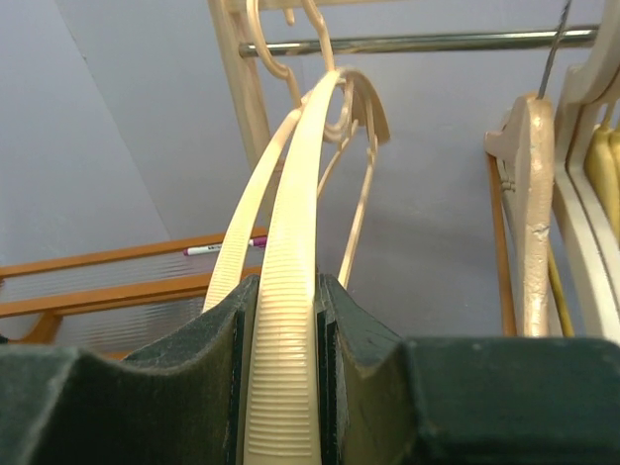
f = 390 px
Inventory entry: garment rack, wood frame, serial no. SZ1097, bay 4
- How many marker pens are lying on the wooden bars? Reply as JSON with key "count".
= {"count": 1}
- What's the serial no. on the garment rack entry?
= SZ1097
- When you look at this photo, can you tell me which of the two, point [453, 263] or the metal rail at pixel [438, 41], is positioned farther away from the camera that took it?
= point [453, 263]
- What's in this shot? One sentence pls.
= A dark gripper is in front of a curved, pale cream hanger-like piece, with more hangers on a metal rail above and wooden bars against a grey wall behind.
